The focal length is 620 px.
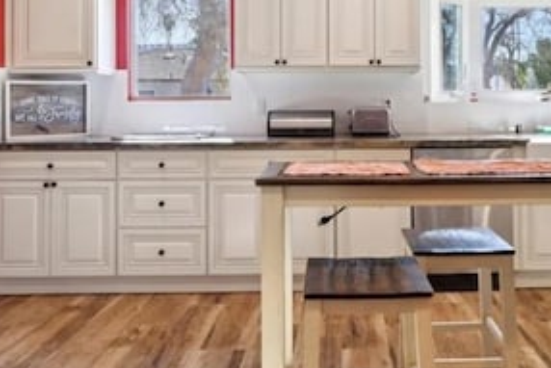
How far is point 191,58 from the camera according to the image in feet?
14.0

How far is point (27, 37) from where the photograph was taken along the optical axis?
12.8 ft

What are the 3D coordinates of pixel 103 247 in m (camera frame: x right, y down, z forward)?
(-0.99, 0.35, 3.82)

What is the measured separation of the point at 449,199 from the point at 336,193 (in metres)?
0.36

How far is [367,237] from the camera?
12.1 ft

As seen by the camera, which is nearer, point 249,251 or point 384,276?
point 384,276

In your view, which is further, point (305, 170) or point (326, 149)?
point (326, 149)

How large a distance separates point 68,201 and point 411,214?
2010 millimetres

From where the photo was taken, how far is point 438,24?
4.18m

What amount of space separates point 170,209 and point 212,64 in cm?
110

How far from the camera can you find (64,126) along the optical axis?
417 cm

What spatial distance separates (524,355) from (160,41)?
2.99m

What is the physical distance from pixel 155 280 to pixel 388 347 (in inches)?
61.8

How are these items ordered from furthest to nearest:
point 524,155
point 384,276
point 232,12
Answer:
point 232,12 → point 524,155 → point 384,276

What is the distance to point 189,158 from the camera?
3716mm

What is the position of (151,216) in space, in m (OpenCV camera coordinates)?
(-0.72, 0.17, 3.78)

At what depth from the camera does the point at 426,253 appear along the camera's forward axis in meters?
2.25

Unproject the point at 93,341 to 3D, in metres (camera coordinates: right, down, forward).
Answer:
(-0.84, 0.72, 3.15)

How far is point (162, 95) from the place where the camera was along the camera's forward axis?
431cm

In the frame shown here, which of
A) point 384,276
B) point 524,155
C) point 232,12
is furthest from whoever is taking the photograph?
point 232,12

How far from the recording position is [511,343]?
2200 mm

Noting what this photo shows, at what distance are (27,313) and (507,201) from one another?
107 inches

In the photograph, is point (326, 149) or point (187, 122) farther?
point (187, 122)
